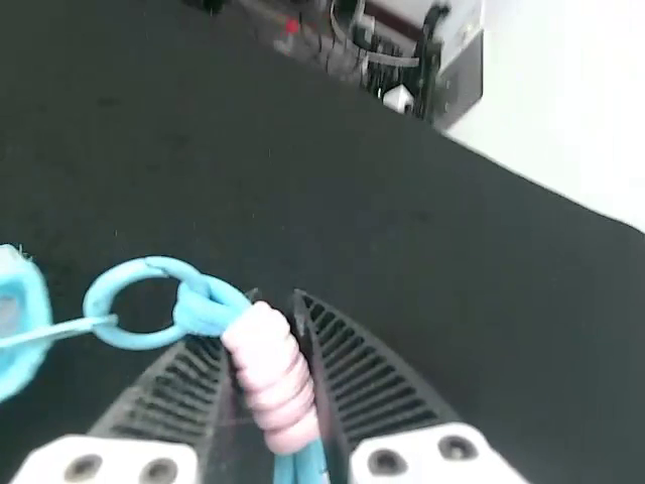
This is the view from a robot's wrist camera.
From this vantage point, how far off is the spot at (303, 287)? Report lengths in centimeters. 33.2 centimeters from the camera.
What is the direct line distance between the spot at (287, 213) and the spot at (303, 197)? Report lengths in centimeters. I get 2.1 centimeters.
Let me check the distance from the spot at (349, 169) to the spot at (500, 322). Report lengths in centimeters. 18.0 centimeters or so.
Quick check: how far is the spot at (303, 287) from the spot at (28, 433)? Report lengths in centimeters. Somewhere around 18.2 centimeters.
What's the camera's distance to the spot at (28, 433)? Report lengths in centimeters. Approximately 24.4 centimeters.
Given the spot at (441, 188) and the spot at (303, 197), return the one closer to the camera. The spot at (303, 197) sits closer.
